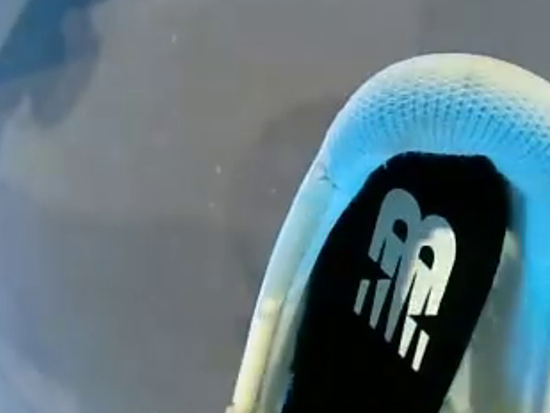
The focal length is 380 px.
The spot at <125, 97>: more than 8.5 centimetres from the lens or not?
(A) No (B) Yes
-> B
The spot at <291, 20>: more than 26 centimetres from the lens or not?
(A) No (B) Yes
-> A
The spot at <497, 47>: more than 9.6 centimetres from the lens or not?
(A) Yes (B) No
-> A
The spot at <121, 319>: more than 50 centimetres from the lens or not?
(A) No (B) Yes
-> A
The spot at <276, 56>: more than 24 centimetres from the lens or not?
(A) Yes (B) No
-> B
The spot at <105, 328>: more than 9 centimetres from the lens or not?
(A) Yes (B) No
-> A
